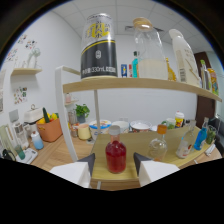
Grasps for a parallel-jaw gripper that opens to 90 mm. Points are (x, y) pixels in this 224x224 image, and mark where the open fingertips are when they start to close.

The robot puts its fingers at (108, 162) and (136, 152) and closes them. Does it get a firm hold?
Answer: No

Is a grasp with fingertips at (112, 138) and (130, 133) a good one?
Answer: No

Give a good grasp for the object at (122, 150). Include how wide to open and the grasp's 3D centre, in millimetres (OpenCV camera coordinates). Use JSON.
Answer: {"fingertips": [[102, 144], [127, 144]], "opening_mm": 40, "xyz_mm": [5, 53, 136]}

